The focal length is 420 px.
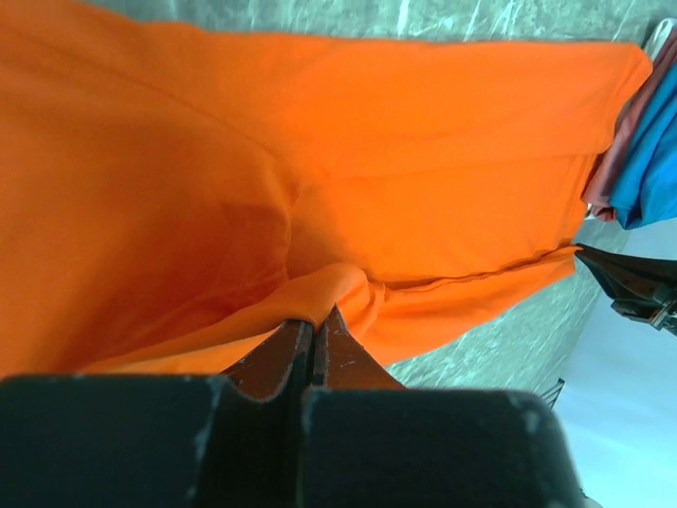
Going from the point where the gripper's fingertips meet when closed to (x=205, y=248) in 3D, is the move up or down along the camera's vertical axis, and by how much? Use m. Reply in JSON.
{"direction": "up", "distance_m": 0.022}

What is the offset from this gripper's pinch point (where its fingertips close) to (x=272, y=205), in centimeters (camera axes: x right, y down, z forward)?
(-2.6, -4.3, 5.7)

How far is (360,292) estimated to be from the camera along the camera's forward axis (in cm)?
26.6

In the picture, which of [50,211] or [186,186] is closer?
[50,211]

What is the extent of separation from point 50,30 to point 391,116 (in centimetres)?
16.3

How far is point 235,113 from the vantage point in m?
0.180

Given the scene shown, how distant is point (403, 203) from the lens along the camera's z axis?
0.939ft

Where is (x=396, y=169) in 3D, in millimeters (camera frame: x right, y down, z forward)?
(37, -54, 257)

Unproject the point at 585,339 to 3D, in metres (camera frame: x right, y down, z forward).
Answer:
(0.482, 0.160, 0.795)

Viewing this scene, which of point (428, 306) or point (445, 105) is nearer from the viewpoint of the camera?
point (445, 105)

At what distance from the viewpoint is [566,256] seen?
19.72 inches

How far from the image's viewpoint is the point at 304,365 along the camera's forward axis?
0.290ft

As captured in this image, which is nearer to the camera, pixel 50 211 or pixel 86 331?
pixel 50 211

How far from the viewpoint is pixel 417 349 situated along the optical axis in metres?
0.372

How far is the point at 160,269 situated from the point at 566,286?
57.9cm

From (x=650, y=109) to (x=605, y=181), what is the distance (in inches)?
3.08

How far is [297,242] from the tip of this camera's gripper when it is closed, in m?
0.096

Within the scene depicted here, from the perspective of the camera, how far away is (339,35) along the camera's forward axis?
0.675 ft

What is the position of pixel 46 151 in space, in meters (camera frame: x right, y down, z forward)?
(-0.104, -0.037, 0.146)

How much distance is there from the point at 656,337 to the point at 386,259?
662 mm

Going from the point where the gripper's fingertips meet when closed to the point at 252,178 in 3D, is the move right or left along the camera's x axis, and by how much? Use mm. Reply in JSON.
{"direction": "left", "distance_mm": 34}

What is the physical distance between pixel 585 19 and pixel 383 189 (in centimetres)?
23.8

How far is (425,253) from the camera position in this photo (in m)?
0.330

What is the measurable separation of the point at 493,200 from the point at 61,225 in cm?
31.6

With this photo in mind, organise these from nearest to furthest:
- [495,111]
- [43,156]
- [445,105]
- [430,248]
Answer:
[43,156]
[445,105]
[495,111]
[430,248]

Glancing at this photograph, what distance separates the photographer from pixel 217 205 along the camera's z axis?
195 millimetres

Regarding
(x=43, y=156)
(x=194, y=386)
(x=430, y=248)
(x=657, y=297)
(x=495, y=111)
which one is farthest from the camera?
(x=657, y=297)
